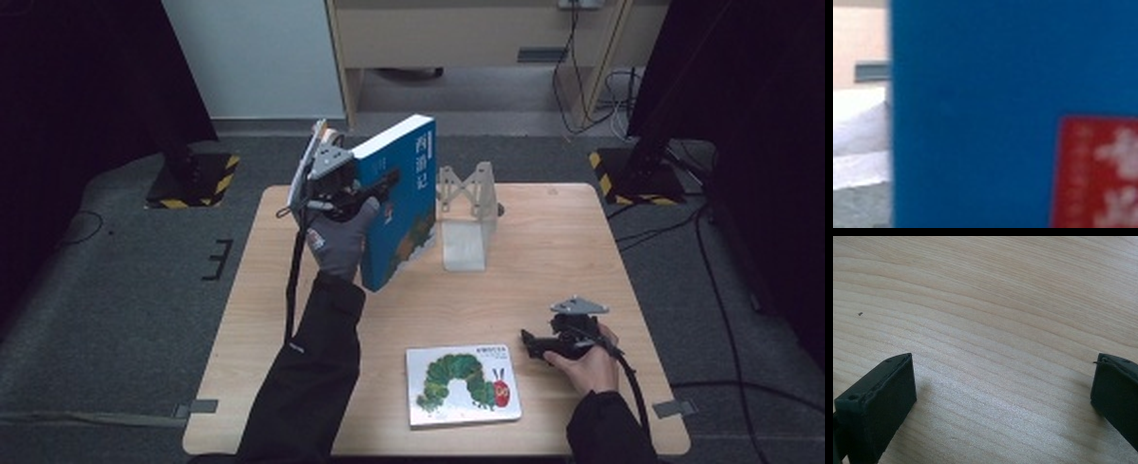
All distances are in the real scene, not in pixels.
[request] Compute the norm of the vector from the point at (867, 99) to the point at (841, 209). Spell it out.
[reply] three feet
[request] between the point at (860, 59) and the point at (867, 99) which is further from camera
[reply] the point at (867, 99)
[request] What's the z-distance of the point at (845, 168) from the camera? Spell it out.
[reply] six feet
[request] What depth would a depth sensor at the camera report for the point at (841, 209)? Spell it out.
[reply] five feet
